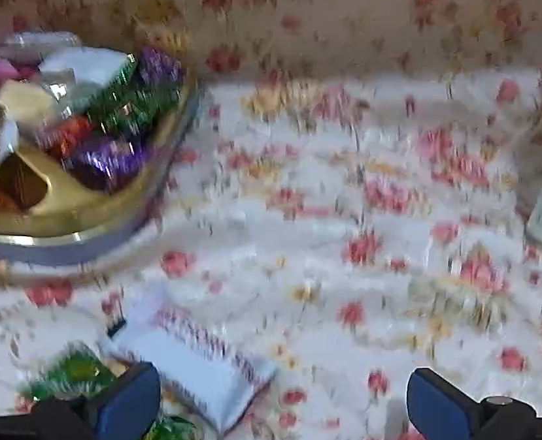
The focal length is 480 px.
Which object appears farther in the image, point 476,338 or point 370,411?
point 476,338

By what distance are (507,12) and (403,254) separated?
0.188 m

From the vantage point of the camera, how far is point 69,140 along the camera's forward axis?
23.2cm

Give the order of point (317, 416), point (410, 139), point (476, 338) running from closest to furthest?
point (317, 416) → point (476, 338) → point (410, 139)

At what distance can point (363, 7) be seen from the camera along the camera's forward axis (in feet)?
0.970

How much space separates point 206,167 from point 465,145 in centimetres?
18.3

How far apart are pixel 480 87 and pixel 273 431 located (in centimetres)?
26.0

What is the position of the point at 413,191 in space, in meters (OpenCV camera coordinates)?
(0.085, -0.018, 0.285)

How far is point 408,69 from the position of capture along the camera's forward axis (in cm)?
32.1

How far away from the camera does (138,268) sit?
21.3 centimetres

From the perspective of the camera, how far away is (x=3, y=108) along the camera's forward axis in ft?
0.717

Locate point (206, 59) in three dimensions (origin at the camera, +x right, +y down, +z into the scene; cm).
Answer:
(-4.8, -12.1, 35.1)

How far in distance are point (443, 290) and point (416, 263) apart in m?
0.020

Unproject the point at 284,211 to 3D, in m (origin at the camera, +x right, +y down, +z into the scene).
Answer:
(0.007, -0.004, 0.235)

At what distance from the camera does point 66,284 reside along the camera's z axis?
0.654 ft

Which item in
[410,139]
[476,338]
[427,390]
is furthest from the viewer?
[410,139]

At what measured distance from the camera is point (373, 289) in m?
0.213

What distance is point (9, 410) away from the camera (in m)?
0.157

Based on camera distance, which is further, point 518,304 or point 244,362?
point 518,304

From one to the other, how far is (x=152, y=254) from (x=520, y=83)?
0.848 ft

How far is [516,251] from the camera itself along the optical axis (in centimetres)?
22.8

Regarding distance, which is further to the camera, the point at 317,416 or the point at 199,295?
the point at 199,295

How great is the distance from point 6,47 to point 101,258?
19.1 centimetres
